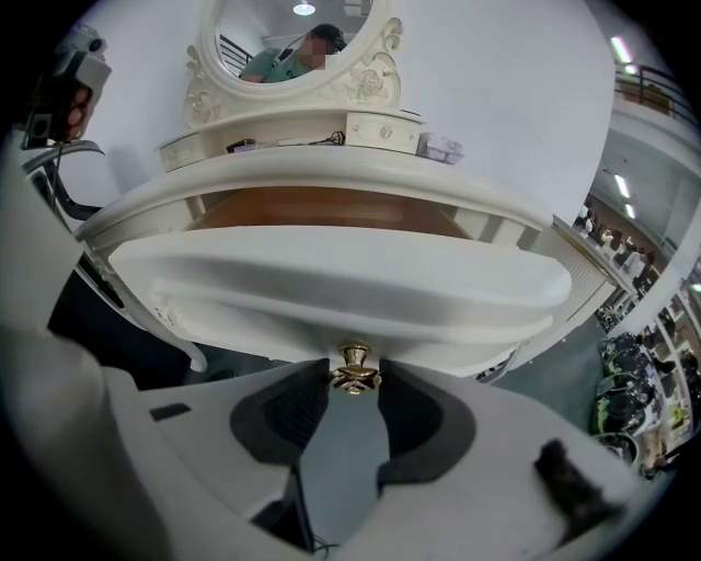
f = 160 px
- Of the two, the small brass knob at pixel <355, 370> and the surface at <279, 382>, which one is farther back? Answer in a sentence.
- Of the small brass knob at pixel <355, 370> and the surface at <279, 382>, the one with the larger depth is the small brass knob at pixel <355, 370>.
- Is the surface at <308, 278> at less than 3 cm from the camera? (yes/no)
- No.
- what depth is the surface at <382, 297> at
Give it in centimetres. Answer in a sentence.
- From where the picture was taken, the surface at <382, 297> is about 8.3 cm away.
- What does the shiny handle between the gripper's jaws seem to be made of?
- Gold-coloured metal, perhaps brass
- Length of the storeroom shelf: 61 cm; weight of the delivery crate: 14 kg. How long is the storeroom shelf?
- 61 cm
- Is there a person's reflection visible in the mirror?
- Yes, a person in a green top is reflected in the mirror.
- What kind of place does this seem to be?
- It looks like a large indoor space with white walls, bright ceiling lights and a white dressing table.
